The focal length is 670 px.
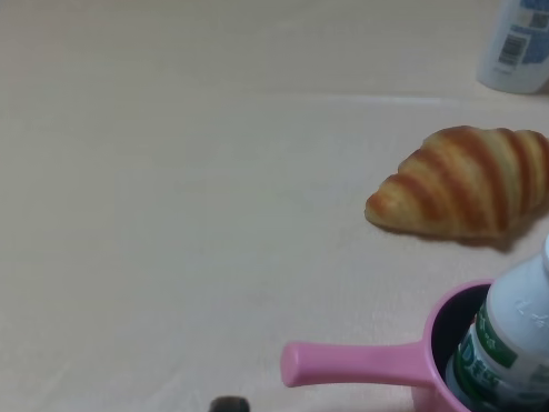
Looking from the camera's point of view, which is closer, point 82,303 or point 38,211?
point 82,303

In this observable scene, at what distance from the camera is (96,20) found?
0.546m

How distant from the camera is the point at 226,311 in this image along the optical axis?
0.387m

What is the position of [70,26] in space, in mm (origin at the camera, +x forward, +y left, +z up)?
(540, 162, 142)

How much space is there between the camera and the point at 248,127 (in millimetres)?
482

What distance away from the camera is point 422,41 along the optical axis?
1.789 ft

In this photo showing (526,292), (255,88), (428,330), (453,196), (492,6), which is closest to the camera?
(526,292)

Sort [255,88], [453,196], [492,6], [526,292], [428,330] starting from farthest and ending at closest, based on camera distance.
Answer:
1. [492,6]
2. [255,88]
3. [453,196]
4. [428,330]
5. [526,292]

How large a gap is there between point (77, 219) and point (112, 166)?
1.90 inches

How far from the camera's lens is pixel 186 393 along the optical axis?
35.5 centimetres

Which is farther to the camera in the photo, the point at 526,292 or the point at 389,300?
the point at 389,300

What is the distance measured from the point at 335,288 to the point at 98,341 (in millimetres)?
139

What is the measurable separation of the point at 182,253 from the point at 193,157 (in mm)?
80

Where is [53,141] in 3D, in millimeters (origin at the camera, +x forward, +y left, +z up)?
(466, 152, 44)

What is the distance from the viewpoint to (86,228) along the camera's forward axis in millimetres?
422

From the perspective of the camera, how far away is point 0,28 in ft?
1.756

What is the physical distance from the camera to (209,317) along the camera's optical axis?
385 millimetres

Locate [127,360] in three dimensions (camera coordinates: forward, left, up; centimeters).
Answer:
(36.6, 8.1, -8.5)

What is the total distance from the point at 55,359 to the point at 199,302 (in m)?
0.084

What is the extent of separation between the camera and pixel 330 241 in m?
0.421

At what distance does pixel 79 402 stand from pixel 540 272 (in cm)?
23.5

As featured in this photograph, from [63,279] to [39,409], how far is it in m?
0.080
